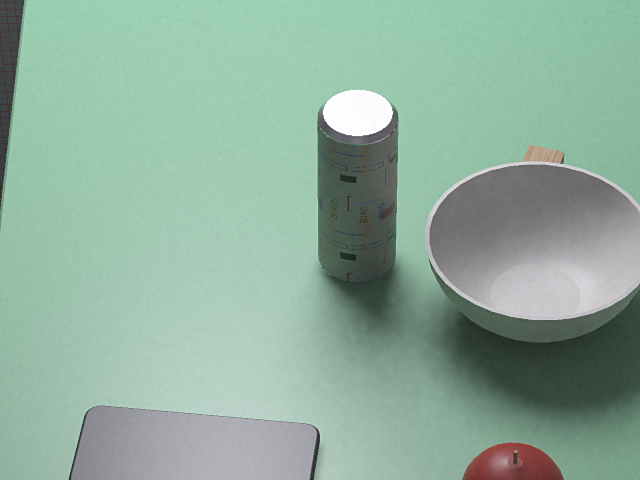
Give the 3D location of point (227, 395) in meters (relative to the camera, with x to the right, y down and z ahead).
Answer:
(-0.060, 0.101, 1.777)

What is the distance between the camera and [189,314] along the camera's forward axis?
6.006 ft

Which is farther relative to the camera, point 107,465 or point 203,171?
point 203,171

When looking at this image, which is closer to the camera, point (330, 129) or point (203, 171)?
point (330, 129)

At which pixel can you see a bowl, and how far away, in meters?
(536,249), 1.865 meters

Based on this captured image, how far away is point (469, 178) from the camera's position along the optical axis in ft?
6.04

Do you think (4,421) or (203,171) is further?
(203,171)

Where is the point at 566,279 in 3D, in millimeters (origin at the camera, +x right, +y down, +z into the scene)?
(167, 27, 1847)

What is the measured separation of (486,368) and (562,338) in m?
0.06

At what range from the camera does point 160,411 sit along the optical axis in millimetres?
1756

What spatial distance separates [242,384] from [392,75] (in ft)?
1.08

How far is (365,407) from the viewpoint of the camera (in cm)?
176.9

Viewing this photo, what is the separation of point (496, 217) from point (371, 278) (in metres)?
0.10

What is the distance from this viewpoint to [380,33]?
2044 mm

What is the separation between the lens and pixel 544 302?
1832mm

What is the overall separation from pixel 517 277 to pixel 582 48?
0.835 feet

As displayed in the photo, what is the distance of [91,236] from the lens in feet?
6.19

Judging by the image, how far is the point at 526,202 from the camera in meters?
1.86
